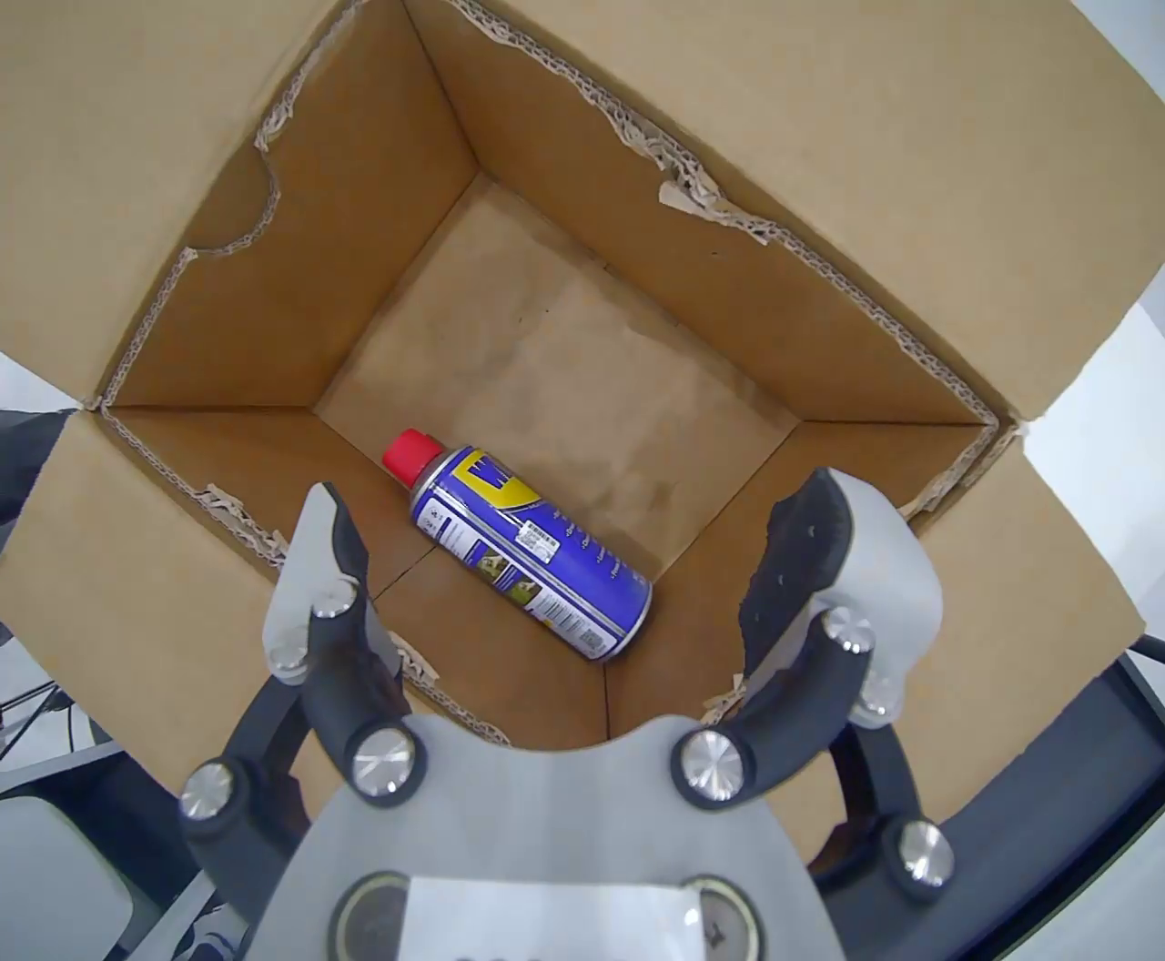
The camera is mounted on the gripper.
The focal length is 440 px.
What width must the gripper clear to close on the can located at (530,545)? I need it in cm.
Roughly 6.3 cm.
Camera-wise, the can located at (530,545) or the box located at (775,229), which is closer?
Closer: the box
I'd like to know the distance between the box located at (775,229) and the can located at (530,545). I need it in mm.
Around 202 mm, point to point.
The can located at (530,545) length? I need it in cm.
Estimated 19.6 cm.
